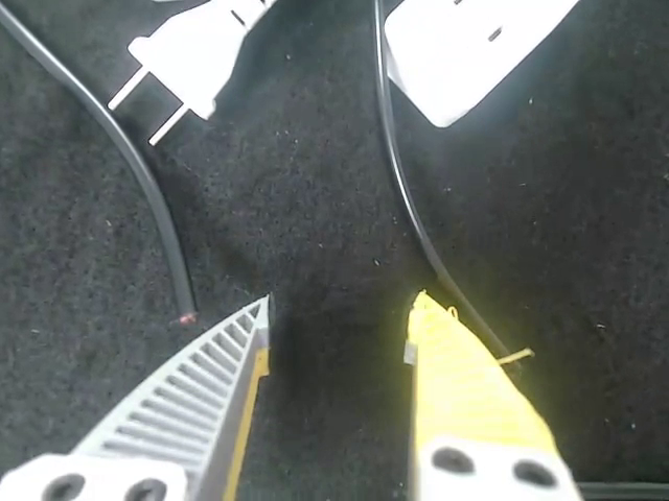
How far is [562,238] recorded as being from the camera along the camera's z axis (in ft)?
0.439

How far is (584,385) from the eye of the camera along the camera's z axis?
5.29 inches

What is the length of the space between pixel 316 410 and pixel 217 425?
0.057 m

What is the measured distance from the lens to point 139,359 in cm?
13.0

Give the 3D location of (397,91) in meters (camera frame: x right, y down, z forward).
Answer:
(0.020, -0.042, 0.131)

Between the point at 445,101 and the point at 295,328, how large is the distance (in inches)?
2.86

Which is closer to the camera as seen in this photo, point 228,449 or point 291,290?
point 228,449

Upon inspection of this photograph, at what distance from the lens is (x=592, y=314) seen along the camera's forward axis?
134 millimetres

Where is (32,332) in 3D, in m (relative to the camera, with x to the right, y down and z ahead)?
(-0.078, 0.024, 0.129)

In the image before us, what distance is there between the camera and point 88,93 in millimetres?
126

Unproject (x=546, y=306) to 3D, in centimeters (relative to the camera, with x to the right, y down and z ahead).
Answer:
(6.3, 1.8, 13.4)

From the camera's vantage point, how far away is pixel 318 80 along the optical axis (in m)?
0.130

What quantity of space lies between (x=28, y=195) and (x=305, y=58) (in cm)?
8.3

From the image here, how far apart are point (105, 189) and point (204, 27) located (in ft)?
0.165

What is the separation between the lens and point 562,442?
0.134 m

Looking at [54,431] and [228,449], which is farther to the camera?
[54,431]

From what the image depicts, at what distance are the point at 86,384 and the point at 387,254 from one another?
0.089 m

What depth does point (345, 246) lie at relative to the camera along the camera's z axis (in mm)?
131

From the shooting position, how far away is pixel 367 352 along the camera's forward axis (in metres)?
0.132

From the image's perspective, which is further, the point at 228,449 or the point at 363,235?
the point at 363,235

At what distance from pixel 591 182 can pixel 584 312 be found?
3.7cm
